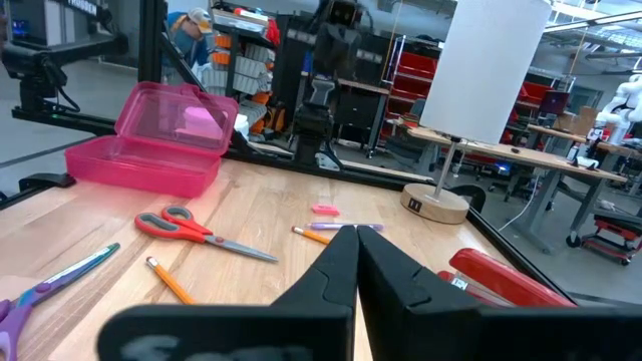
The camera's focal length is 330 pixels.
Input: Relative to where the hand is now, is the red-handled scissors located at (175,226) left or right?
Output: left
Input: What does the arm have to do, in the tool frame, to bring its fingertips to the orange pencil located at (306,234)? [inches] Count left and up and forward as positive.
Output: (1.3, -7.3, 12.9)
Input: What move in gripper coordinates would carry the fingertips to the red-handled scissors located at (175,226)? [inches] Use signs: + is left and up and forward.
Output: (7.9, -5.6, 10.8)
